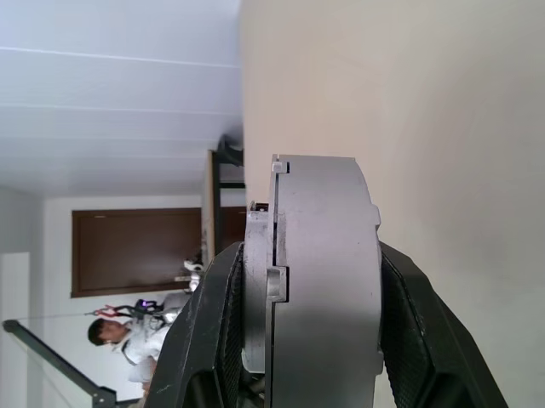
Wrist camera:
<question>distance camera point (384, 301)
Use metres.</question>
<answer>The camera is 0.080 metres from point (384, 301).</answer>
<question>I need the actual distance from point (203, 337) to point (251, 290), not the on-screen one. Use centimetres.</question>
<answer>It comes to 1.8 centimetres.</answer>
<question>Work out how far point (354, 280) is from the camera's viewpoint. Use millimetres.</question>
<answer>73 millimetres, roughly.</answer>
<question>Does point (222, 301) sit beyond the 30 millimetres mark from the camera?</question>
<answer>Yes.</answer>
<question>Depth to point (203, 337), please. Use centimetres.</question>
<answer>Roughly 6.3 centimetres.</answer>
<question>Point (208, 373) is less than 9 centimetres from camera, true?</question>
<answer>Yes.</answer>
